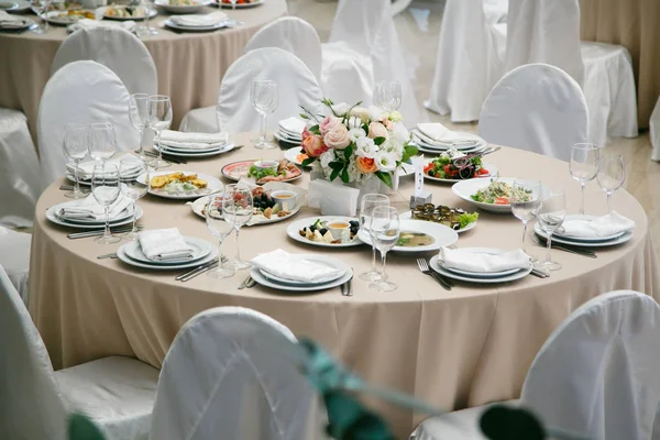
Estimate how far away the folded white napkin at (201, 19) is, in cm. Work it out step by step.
Edge pixels: (167, 20), (227, 14)
True span ≈ 32.7 cm
Span in pixels = sqrt((227 - 167)^2 + (20 - 14)^2) = 60 px
Focal length ≈ 930 px
Depth = focal length * true span / span in pixels = 930 * 32.7 / 60 = 506.9 cm
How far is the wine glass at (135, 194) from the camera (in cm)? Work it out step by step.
Edge pixels: (139, 158), (133, 239)
True span ≈ 24.0 cm
Span in pixels = sqrt((139 - 133)^2 + (239 - 158)^2) = 81 px
Depth = focal length * true span / span in pixels = 930 * 24.0 / 81 = 275.6 cm
